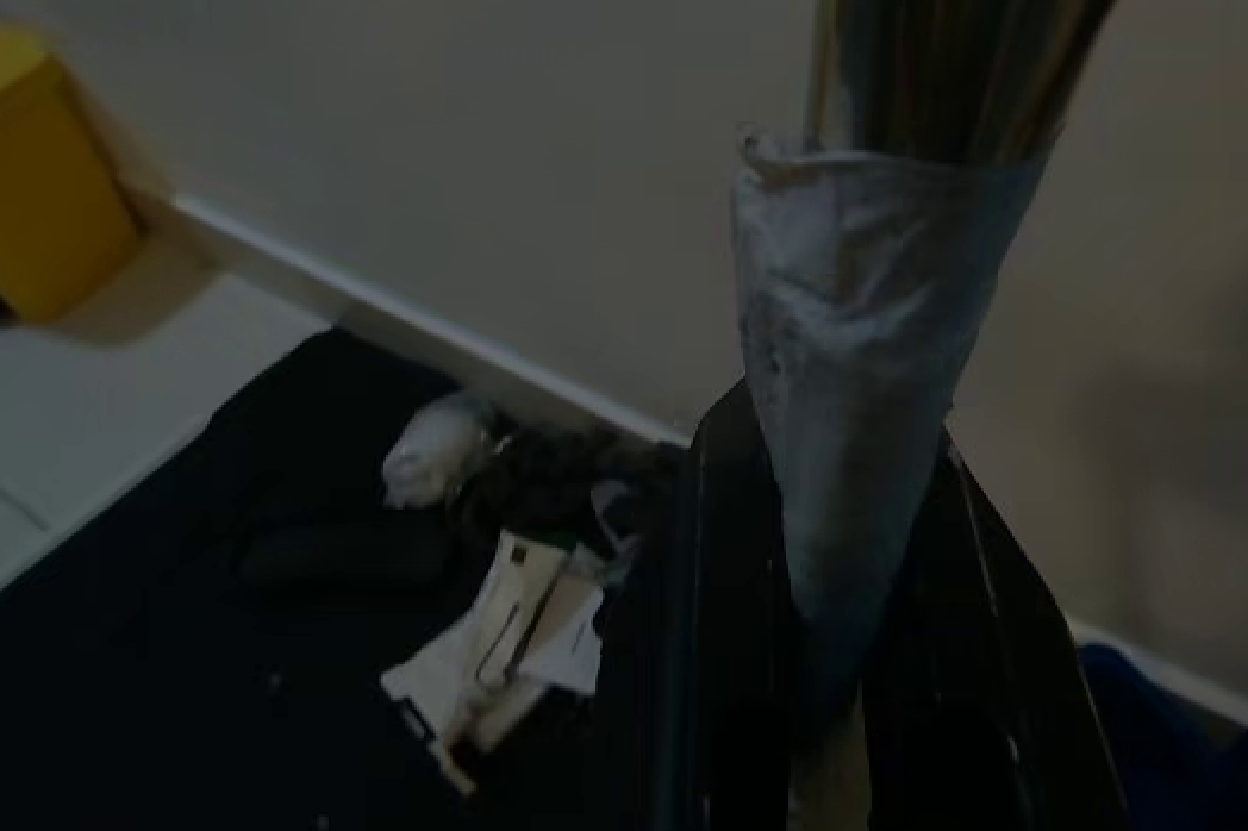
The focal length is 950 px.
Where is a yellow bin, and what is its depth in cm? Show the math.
Position in the image: (60, 270)
Endpoints: (63, 72), (63, 313)
Apparent size = 313 − 72 = 241 px
Physical size ≈ 23.9 cm
Depth = focal length × physical size / apparent size = 950 × 23.9 / 241 = 94.2 cm
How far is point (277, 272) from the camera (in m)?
0.942
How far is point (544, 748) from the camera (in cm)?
68.5
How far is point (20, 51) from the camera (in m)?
0.900
